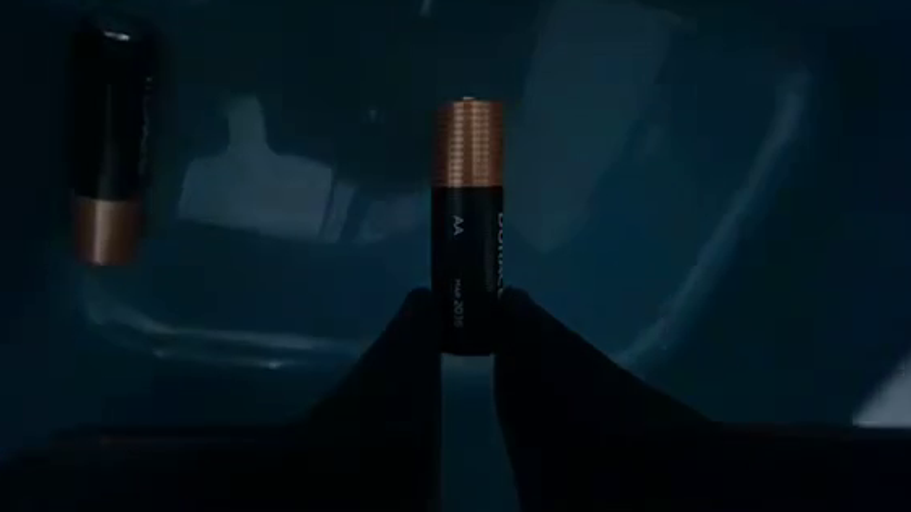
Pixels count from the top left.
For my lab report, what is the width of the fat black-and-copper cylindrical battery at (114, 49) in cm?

Around 1.6 cm, I'd say.

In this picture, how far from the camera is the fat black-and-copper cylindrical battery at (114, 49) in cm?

About 10.3 cm.

